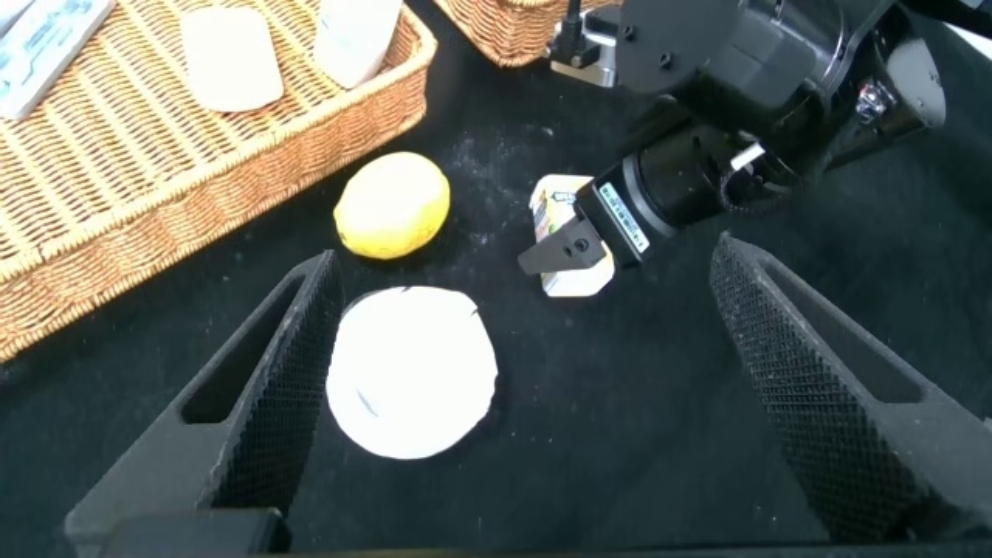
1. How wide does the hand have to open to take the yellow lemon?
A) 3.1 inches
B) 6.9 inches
A
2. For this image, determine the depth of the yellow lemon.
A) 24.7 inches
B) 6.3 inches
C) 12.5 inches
C
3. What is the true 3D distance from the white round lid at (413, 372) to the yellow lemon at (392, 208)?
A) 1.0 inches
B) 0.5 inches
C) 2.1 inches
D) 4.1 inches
D
